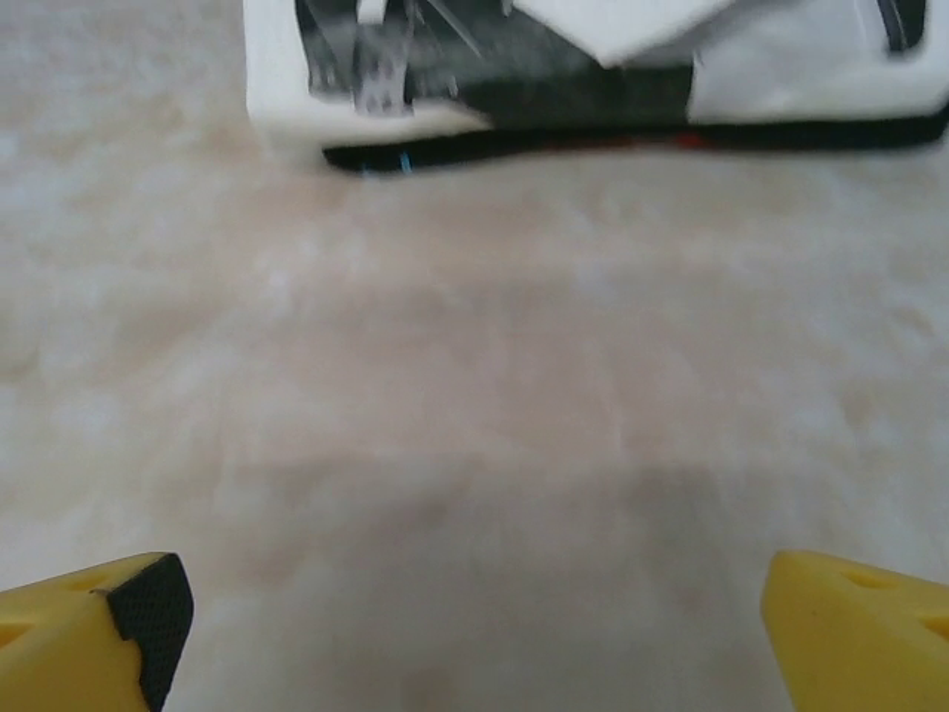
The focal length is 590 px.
Query: Would moving the gripper 10 centimetres in its pointing direction leave it still before the black t-shirt at <593, 143>? Reply YES or NO.
Result: YES.
Query: Vertical misalignment, gripper frame, to the black t-shirt at <593, 143>: how much and which way (centimeters)? Roughly is fine.
Result: Relative to where the jaws point in the wrist view, the black t-shirt at <593, 143> is 5 centimetres up.
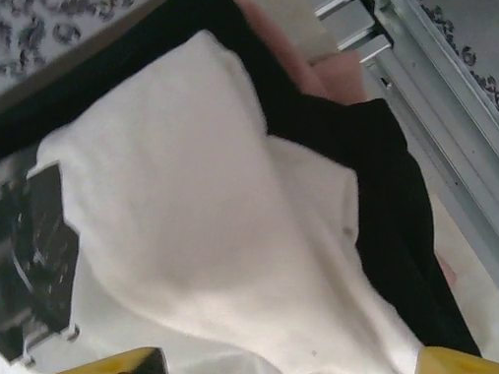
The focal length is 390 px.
Query: Would moving the gripper 3 centimetres in its pointing direction leave it still before the black shirt at <397, 207>? Reply YES or NO.
Result: YES.
Query: Vertical misalignment, gripper frame, to the black shirt at <397, 207>: how much and which way (centimeters)? Roughly is fine.
Result: Relative to where the jaws point in the wrist view, the black shirt at <397, 207> is 1 centimetre up.
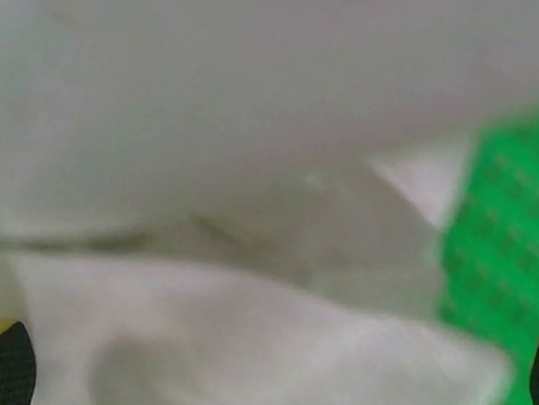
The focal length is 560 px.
Query: Vertical misalignment, gripper frame, to the white t-shirt at <258, 57>: how much and which way (centimeters)? Roughly is fine.
Result: Relative to where the jaws point in the wrist view, the white t-shirt at <258, 57> is 5 centimetres up.
